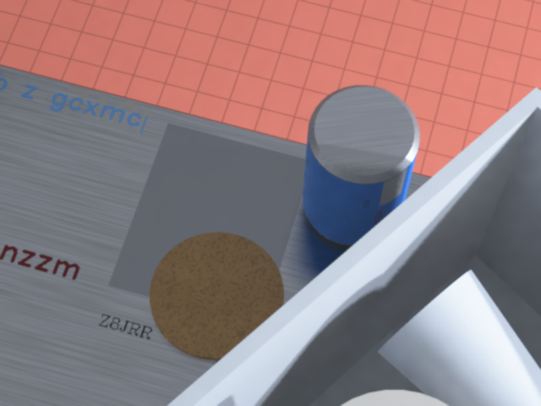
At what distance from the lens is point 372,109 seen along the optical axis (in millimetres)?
833

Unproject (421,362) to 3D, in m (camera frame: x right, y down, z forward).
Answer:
(0.084, 0.089, 0.700)

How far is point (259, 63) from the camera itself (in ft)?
6.715

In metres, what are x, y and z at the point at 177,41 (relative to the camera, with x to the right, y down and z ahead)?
(-0.153, -0.266, 2.063)

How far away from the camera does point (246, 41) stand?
2.065m

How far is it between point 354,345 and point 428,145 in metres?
1.195

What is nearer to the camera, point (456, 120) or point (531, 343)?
point (531, 343)

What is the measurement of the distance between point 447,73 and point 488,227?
121.3cm

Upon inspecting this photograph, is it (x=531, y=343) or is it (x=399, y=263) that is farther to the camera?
(x=531, y=343)

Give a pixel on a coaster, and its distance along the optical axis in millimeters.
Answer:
[214,293], 890 millimeters

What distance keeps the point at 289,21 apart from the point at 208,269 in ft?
4.057

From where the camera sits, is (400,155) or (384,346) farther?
(400,155)

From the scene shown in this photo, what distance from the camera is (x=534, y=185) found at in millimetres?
771

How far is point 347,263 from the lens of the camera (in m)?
0.668

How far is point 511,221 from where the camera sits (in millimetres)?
826

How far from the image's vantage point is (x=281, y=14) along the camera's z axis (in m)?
2.087

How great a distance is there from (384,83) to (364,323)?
4.181 ft

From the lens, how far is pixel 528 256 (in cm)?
84.1
